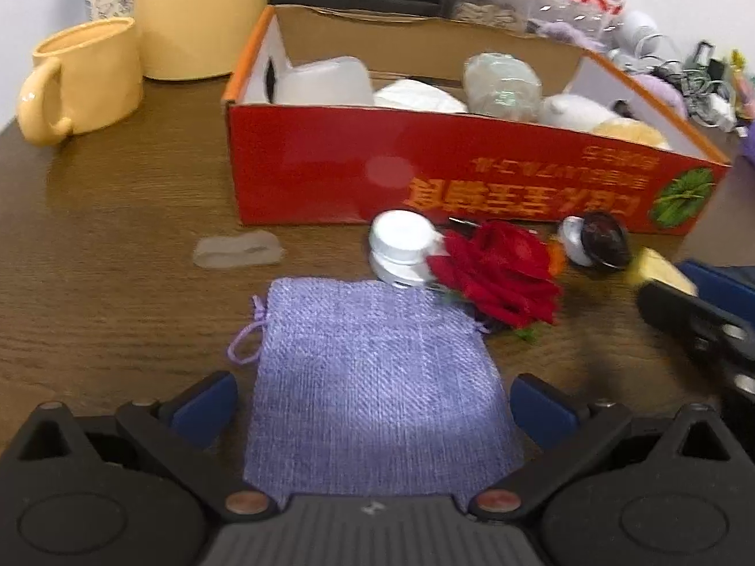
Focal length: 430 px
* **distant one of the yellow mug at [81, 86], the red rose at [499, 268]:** The yellow mug
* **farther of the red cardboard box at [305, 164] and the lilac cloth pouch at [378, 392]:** The red cardboard box
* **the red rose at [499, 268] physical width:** 58 mm
